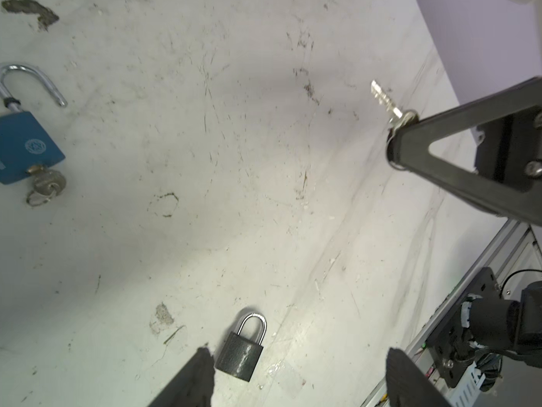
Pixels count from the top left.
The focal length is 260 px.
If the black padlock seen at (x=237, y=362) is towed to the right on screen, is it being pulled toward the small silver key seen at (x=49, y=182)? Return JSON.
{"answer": "no"}

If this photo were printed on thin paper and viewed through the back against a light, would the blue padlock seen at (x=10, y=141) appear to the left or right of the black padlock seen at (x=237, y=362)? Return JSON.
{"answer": "right"}

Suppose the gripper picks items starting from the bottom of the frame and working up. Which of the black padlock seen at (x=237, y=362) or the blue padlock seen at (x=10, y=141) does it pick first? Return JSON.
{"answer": "the black padlock"}

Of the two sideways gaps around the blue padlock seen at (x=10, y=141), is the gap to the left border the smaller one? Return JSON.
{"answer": "yes"}

